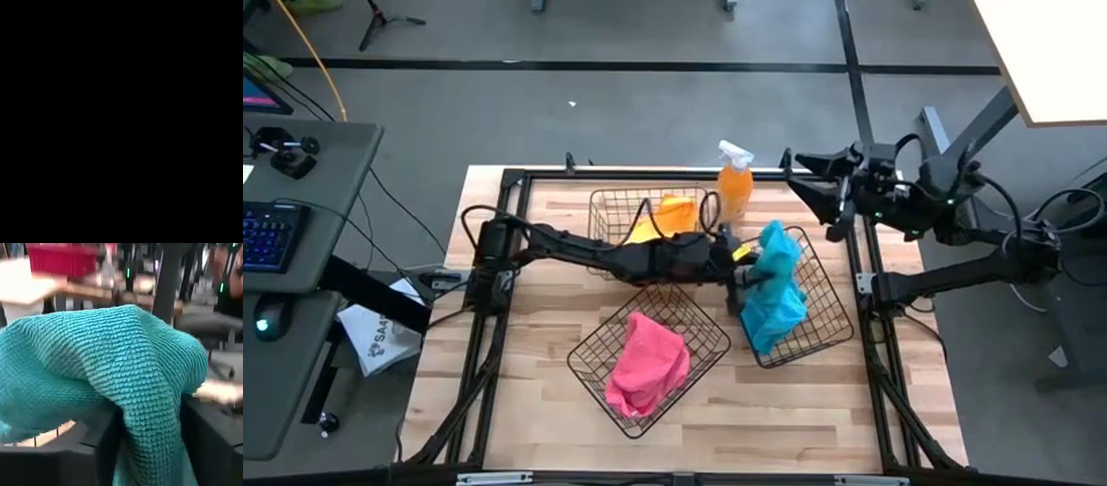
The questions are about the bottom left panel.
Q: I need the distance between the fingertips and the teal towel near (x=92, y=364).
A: ~4.0 cm.
